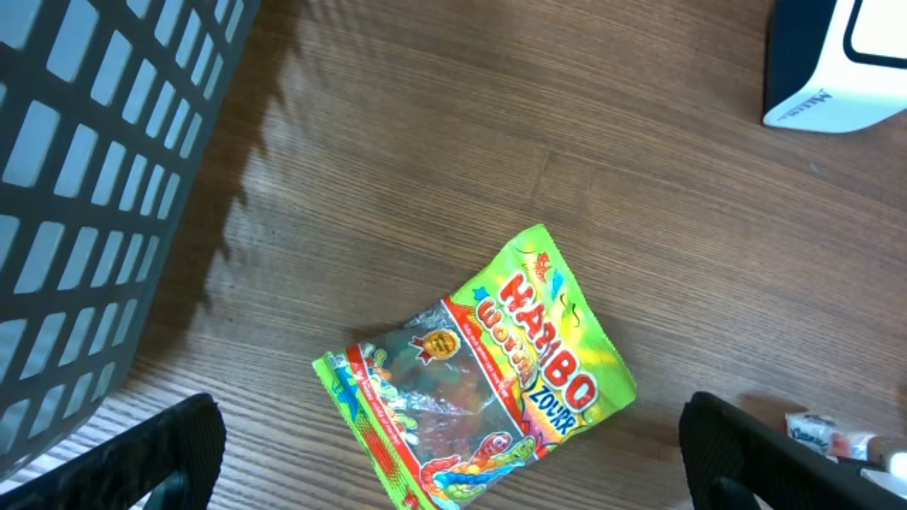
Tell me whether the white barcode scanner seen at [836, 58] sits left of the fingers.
no

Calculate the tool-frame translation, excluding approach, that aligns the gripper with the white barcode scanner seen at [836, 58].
Right by 9.9 inches and up by 2.2 inches.

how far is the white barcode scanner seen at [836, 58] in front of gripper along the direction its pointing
About 10.0 inches.

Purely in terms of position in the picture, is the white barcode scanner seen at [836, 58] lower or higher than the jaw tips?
Higher.

